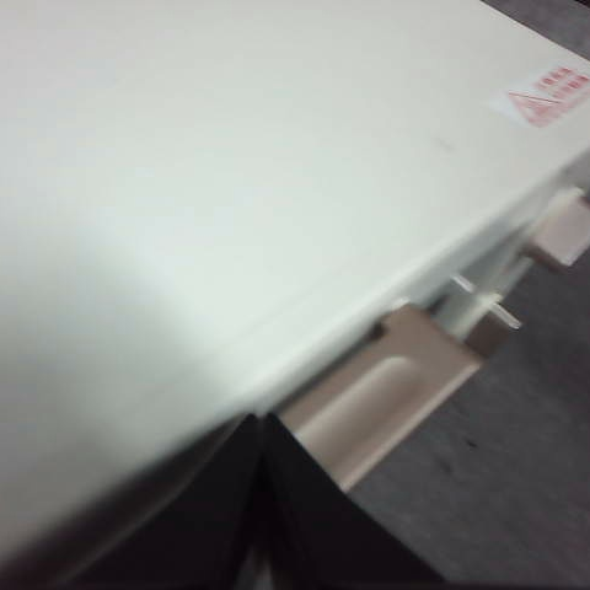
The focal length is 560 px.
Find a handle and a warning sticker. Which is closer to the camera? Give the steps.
Handle: pixel (382, 398), depth ≈ 13.6 cm
Warning sticker: pixel (548, 95), depth ≈ 19.9 cm
Comparison: 13.6 < 19.9
Closer to the camera: handle
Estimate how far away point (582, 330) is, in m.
0.404
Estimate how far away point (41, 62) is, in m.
0.179
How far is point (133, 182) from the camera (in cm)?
15.2
